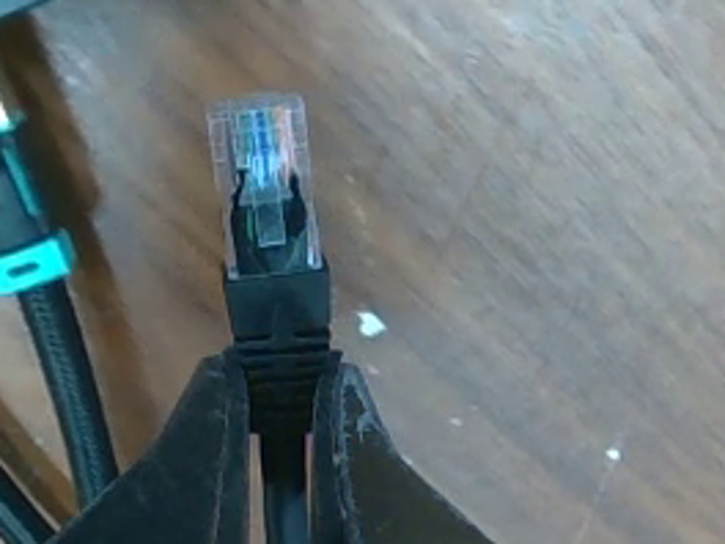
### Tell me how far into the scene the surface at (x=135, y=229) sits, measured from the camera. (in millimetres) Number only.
157

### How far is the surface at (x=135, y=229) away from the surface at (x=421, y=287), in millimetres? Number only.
44

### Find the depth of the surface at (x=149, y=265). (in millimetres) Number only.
160

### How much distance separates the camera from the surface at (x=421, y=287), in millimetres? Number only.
165

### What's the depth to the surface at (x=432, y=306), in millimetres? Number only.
166

